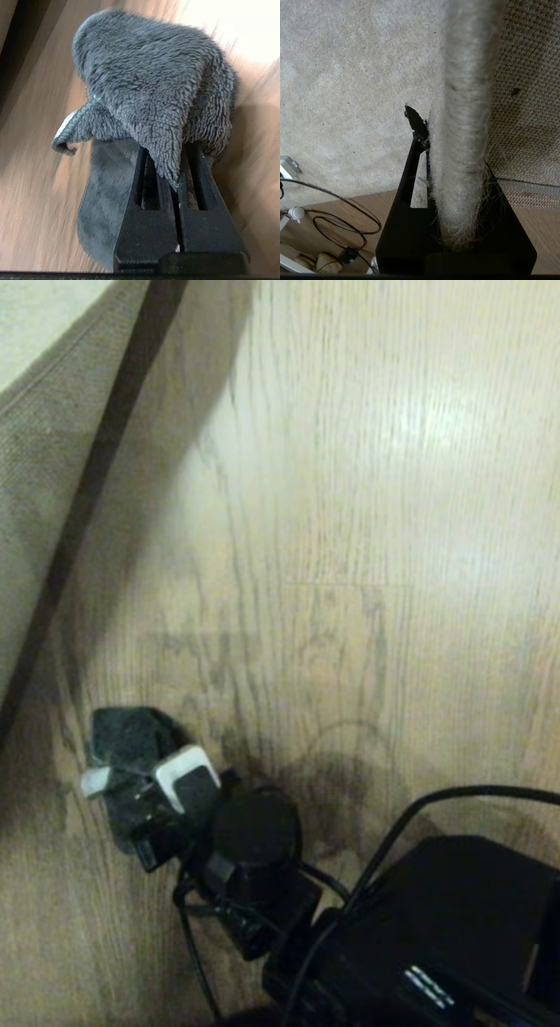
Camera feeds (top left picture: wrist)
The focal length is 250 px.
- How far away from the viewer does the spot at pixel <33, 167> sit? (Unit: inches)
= 10.4
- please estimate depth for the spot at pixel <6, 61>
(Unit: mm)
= 285
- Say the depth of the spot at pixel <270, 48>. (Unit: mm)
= 130
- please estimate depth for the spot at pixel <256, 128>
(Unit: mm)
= 134
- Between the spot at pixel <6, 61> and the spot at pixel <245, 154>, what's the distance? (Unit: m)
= 0.272
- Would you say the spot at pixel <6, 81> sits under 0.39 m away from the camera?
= Yes.
